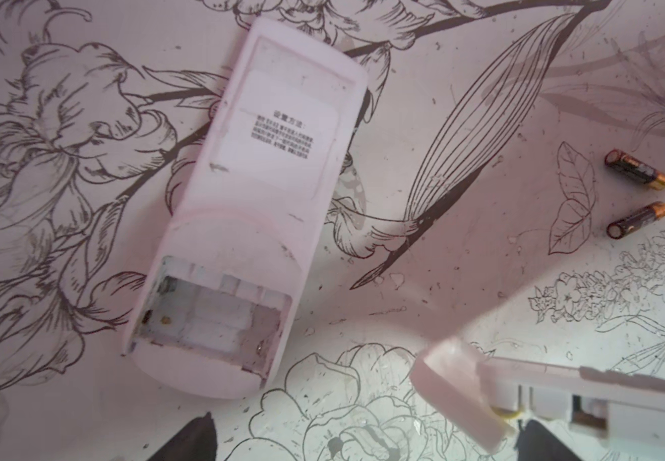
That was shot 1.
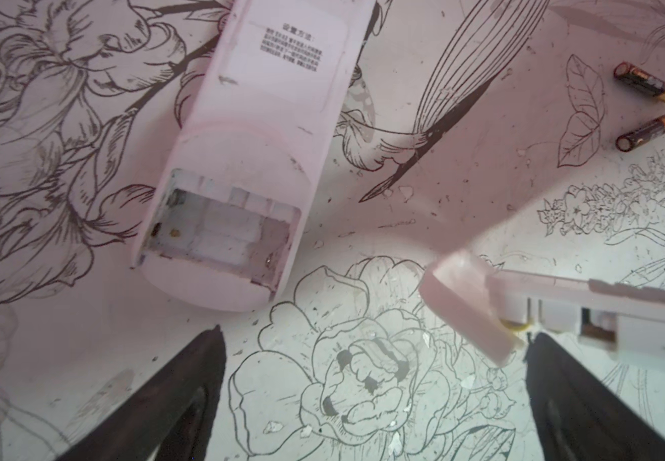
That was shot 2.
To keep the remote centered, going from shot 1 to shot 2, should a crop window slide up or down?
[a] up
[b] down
[a] up
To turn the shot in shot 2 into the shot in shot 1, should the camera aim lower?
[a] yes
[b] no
[b] no
